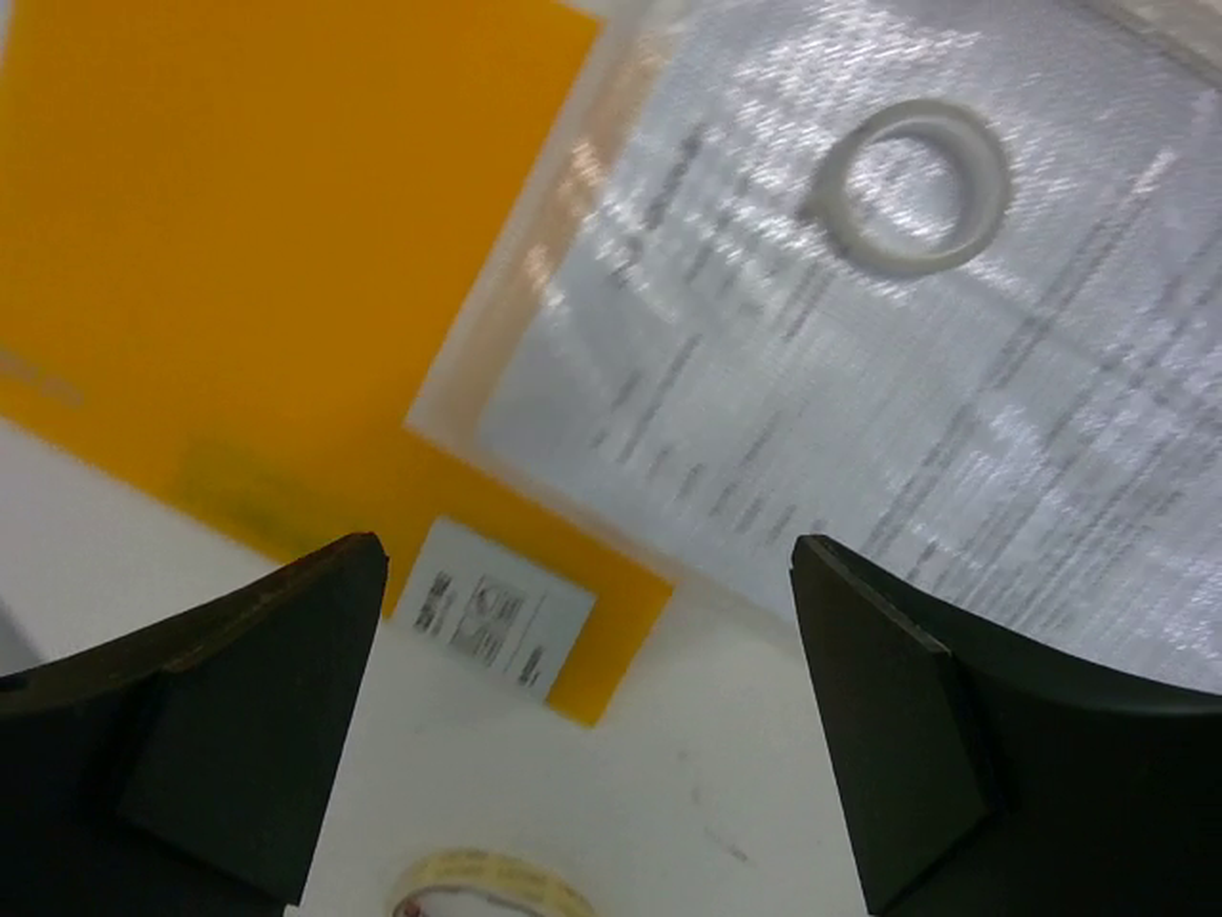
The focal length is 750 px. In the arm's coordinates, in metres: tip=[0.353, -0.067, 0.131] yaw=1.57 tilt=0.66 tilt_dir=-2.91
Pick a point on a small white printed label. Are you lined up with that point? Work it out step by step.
Small white printed label: pixel (503, 612)
Going straight down, the gripper lands at: (663, 428)
Gap right in the picture ≈ -0.063 m
Gap up in the picture ≈ -0.075 m
Picture right, in the arm's axes = (cos(yaw), sin(yaw)) = (cos(1.57), sin(1.57)) = (0.001, 1.000)
Picture up, in the arm's axes = (-sin(yaw), cos(yaw)) = (-1.000, 0.001)
Move = gap right · picture right + gap up · picture up = -0.063 · (0.001, 1.000) + (-0.075) · (-1.000, 0.001) = (0.075, -0.063) m
New position = tip + move = (0.353, -0.067) + (0.075, -0.063) = (0.428, -0.130) m
Length of the move = √(0.075² + (-0.063)²) = 0.098 m
Lined up (within 0.02 m)? 0.098 ≥ 0.02, so no
